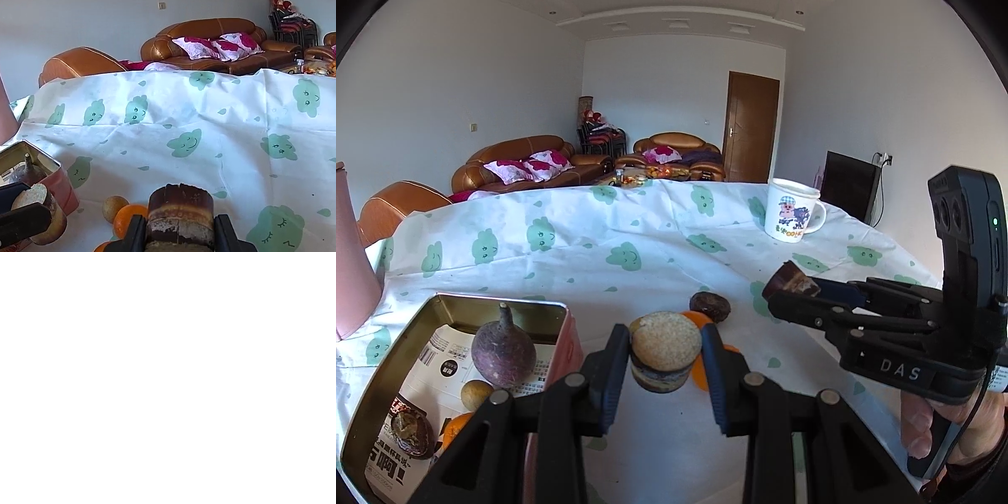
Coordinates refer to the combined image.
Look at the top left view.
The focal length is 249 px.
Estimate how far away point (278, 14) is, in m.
3.395
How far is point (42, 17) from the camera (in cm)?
188.2
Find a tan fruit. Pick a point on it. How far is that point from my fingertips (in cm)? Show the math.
Where the fingertips would meet: pixel (180, 226), depth: about 12.9 cm
Tan fruit: pixel (114, 207), depth: about 21.0 cm
Ahead = object depth - fingertip depth = 21.0 - 12.9 = 8.1 cm
Right of the fingertips: about -5.7 cm
Down from the fingertips: about 0.7 cm
Total distance = sqrt(ahead^2 + right^2 + down^2) = sqrt(8.1^2 + (-5.7)^2 + 0.7^2) = 9.9 cm
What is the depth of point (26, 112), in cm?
50.4
